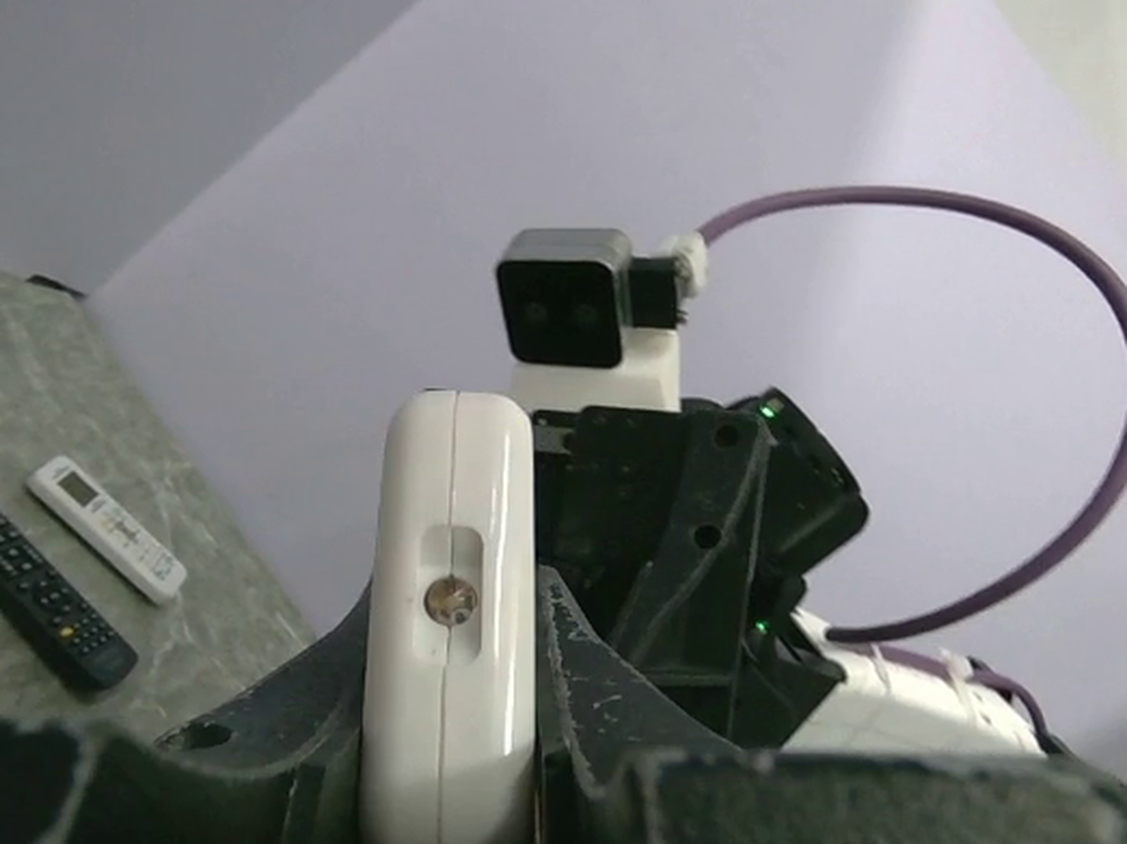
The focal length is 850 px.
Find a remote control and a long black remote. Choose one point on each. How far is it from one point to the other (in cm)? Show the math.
Remote control: at (63, 486), depth ≈ 60.9 cm
Long black remote: at (68, 633), depth ≈ 51.1 cm
Gap in the image plane ≈ 10.4 cm
Depth gap = 60.9 − 51.1 = 9.8 cm
Straight-line distance = √(gap in the image plane² + depth gap²) = √(10.4² + 9.8²) = 14.3 cm
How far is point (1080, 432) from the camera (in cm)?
77.8
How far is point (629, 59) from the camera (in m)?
0.803
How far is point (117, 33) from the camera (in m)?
0.653
